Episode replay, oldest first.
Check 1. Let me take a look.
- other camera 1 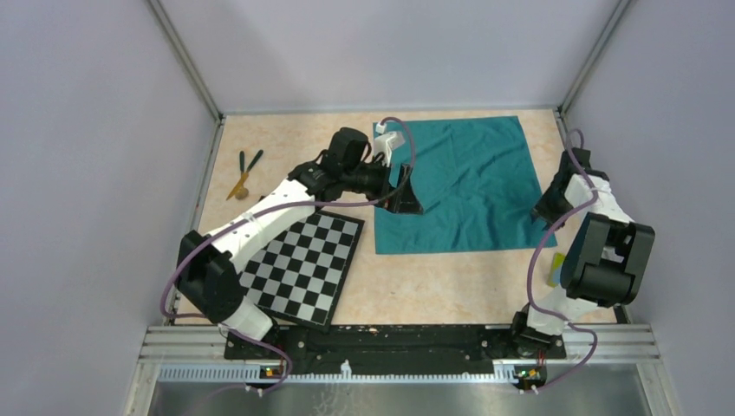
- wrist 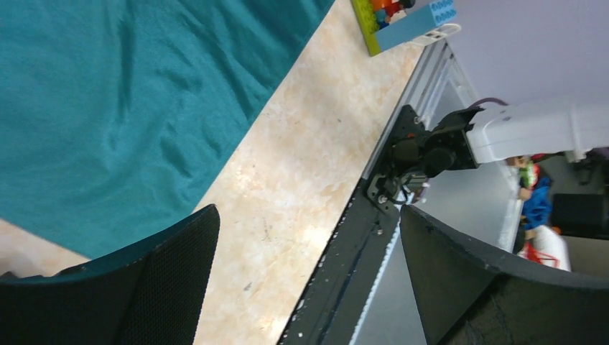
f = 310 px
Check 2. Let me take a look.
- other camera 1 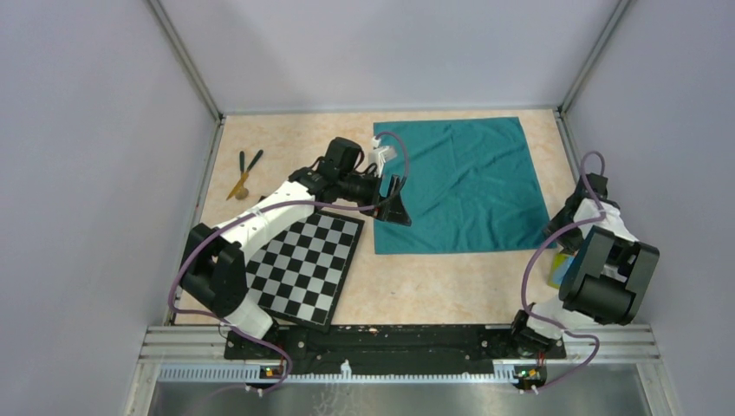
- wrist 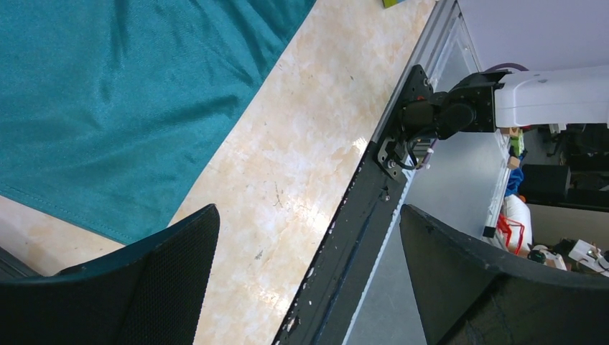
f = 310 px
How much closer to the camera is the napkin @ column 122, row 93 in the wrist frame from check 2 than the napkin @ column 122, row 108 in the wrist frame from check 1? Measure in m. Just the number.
0.05
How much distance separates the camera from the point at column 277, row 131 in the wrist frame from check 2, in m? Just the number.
0.35
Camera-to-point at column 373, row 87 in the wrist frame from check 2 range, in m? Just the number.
0.46
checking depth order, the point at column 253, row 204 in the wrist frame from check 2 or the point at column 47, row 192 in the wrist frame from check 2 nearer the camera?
point at column 47, row 192 in the wrist frame from check 2
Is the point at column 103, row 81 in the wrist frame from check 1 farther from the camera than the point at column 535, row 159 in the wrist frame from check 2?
no
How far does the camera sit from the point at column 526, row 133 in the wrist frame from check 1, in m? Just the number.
0.35
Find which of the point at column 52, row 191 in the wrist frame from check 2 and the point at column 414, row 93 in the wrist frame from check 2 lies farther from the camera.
point at column 414, row 93 in the wrist frame from check 2
